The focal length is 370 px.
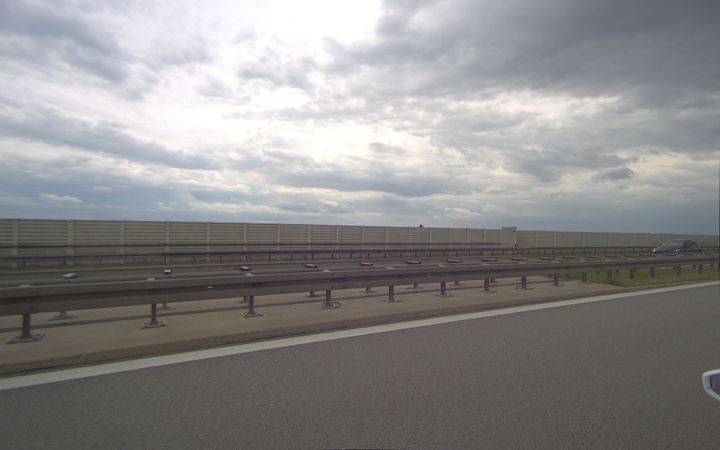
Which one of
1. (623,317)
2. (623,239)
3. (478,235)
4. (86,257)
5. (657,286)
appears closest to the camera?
(623,317)

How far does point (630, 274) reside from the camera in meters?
11.7

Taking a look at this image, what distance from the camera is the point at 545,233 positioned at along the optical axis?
37231 mm

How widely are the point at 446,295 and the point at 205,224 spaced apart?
16.8 meters

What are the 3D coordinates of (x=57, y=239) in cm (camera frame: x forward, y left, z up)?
(1716, 1419, -53)

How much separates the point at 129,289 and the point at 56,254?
15647 millimetres

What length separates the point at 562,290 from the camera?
27.8 feet

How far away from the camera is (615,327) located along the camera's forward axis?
5.68 meters

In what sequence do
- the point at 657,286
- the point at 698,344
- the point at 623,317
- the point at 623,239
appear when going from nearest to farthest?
the point at 698,344 → the point at 623,317 → the point at 657,286 → the point at 623,239

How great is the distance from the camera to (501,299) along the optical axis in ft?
24.5

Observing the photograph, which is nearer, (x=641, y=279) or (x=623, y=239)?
(x=641, y=279)

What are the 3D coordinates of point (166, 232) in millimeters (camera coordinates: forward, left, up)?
(19485, 10359, -248)

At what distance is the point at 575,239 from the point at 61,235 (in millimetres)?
43453

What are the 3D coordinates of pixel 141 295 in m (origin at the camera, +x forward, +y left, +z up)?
(4.67, 2.79, -0.82)

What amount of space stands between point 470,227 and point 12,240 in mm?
28528

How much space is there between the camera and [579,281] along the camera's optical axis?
9527 millimetres

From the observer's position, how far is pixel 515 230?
35473 millimetres

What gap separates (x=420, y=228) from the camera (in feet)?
92.6

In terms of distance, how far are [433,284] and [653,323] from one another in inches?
157

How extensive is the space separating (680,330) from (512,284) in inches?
142

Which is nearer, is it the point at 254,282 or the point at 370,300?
the point at 254,282

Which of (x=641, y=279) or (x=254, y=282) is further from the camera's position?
(x=641, y=279)

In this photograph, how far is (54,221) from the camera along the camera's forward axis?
1717 cm
